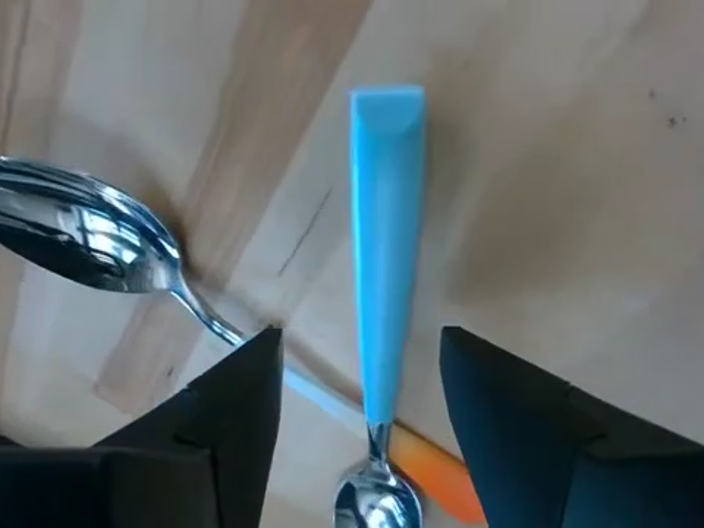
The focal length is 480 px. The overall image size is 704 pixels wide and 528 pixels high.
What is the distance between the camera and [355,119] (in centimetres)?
9.2

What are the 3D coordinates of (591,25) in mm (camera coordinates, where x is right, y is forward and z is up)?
(43, 87, 42)

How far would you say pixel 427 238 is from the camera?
109 mm

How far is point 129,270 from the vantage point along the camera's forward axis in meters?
0.117

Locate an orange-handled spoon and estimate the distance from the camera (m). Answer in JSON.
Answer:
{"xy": [446, 481], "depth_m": 0.141}

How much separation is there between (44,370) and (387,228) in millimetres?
126

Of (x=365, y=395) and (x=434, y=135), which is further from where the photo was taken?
(x=365, y=395)

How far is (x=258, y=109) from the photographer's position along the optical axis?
10.2 centimetres

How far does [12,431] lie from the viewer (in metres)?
0.166

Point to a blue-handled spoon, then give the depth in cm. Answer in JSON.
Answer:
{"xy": [382, 264], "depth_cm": 10.4}

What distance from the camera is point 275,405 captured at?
0.298ft

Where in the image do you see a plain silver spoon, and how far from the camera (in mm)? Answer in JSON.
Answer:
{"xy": [71, 233], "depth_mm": 110}

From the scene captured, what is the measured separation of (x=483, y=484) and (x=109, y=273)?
98 millimetres

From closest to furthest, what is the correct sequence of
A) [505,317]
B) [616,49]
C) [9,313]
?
[616,49], [505,317], [9,313]

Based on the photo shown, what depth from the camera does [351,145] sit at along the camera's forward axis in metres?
0.102

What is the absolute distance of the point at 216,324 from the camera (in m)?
0.128

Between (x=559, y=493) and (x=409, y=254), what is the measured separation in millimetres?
54

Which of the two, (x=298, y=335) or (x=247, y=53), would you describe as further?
(x=298, y=335)

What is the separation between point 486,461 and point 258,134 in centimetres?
8.0

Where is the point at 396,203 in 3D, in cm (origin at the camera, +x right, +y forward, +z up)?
(0.9, 9.7, 1.2)
